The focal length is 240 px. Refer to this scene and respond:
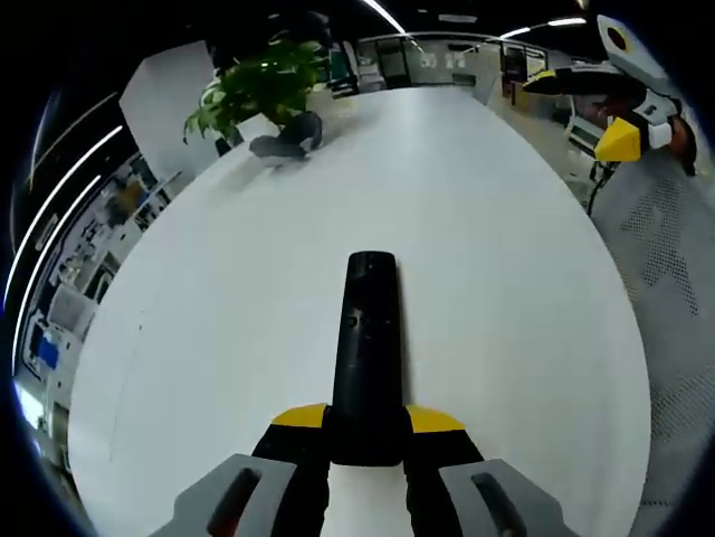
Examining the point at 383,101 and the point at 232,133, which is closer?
the point at 232,133

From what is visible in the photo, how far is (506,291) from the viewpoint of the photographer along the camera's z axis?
0.524 feet

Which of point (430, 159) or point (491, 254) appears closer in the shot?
point (491, 254)

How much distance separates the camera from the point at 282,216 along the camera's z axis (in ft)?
0.94

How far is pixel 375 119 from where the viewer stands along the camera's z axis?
513 mm

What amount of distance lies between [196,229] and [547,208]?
1.840 feet

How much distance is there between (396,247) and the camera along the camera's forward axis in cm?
21.0

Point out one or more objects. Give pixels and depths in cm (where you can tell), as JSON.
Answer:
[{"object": "long black remote control", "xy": [369, 336], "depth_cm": 13.2}, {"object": "white table", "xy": [503, 280], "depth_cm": 16.6}, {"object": "mesh chair", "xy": [670, 291]}]

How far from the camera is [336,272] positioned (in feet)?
0.68

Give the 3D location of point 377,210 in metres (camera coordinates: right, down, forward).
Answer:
(0.009, -0.083, 0.249)

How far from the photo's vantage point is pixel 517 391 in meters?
0.12

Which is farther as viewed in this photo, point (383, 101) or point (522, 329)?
point (383, 101)

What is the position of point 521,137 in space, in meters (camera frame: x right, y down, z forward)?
(0.311, -0.306, 0.335)

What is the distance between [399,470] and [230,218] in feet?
1.31

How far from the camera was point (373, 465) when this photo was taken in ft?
0.30

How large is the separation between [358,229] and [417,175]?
0.412ft

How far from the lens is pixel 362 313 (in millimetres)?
142

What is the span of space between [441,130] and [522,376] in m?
0.46
